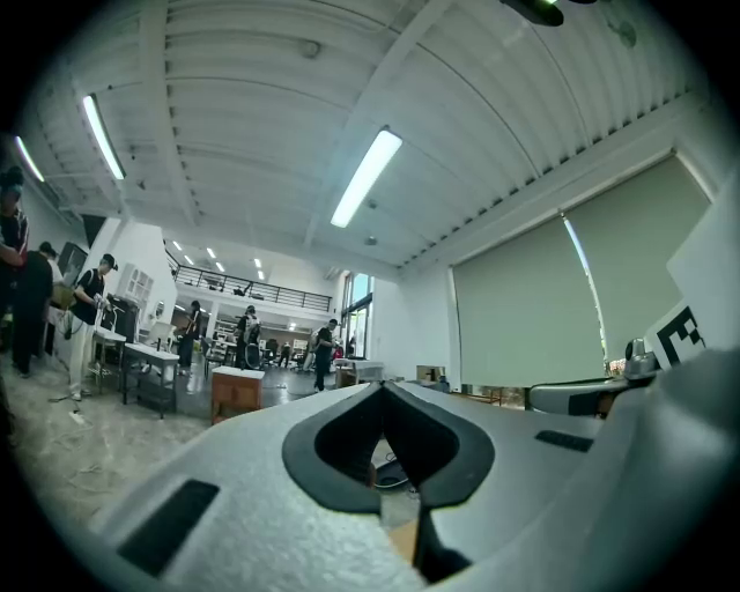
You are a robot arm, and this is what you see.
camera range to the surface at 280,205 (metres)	1.88
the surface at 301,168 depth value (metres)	1.43
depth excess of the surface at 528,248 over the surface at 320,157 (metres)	0.27
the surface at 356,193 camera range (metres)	1.44
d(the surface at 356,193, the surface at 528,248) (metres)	1.98
